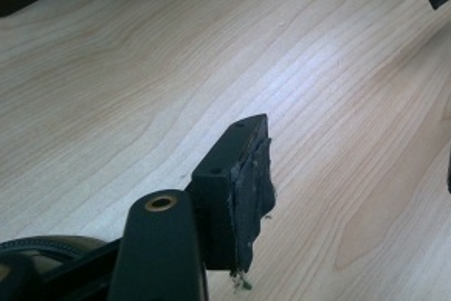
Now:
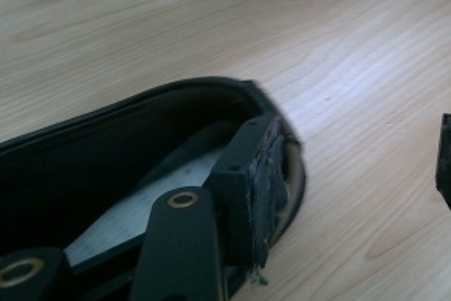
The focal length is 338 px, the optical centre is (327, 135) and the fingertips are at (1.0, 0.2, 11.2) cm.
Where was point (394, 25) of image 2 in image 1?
[259, 62]
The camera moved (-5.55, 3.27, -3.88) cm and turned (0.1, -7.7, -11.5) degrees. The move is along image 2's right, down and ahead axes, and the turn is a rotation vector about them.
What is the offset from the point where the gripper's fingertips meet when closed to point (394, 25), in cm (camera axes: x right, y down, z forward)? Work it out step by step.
Match in image 1: (259, 62)
Lens distortion: small
Without the rotation = (259, 62) rotated by (-0.1, 7.7, 11.5) degrees = (321, 56)
Disparity in x = 321 - 394 = -73 px
Pixels from centre = 321 - 327 = -6 px
Depth = (focal length · move right - pixels from centre · move ahead) / disparity = (338 · (-5.55) - (-6) · (-3.88)) / (-73) = (-1875.9 - 23.28) / (-73) = -1899.18 / (-73) = 26.0 cm
Right of the camera = (x - centre x) · depth / focal length = (394 - 327) · 26.0 / 338 = 5.2 cm
Down from the camera = (y - centre y) · depth / focal length = (25 - 135) · 26.0 / 338 = -8.5 cm
From the fingertips = (right, down, depth) - fingertips = (5.2, -8.5, 26.0) - (1.0, 0.2, 11.2) = (4.2, -8.7, 14.8) cm
Would closing now pinch that exact spot? no
